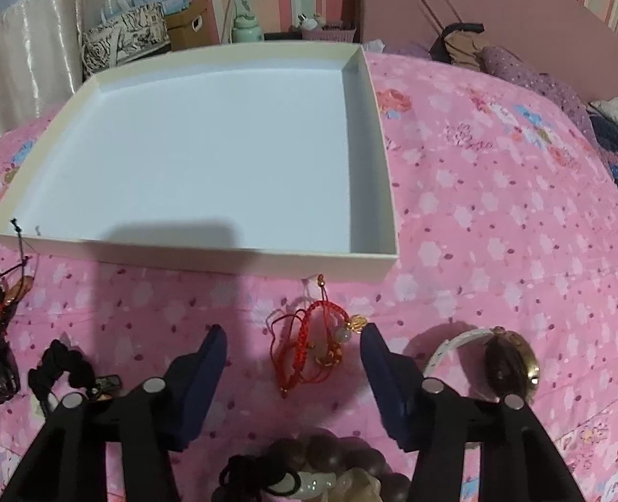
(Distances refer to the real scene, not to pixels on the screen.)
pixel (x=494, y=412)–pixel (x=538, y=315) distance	13.3 cm
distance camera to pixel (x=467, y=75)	28.3 cm
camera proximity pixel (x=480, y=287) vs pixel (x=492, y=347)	pixel (x=492, y=347)
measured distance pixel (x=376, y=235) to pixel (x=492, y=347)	9.5 cm
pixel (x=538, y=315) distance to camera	14.9 cm
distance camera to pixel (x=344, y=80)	26.1 cm
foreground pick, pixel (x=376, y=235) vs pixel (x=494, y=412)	pixel (x=494, y=412)
